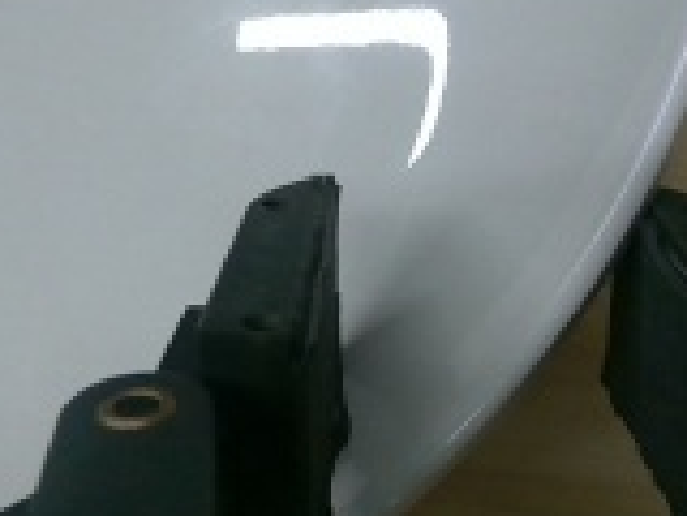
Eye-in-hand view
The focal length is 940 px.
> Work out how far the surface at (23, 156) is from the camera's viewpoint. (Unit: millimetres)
169
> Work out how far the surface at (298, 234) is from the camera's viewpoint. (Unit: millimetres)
85
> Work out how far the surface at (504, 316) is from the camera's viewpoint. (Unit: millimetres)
91
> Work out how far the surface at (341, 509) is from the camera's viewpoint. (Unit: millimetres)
85
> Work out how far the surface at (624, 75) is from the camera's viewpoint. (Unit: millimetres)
93
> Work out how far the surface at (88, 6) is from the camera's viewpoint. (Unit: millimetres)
174
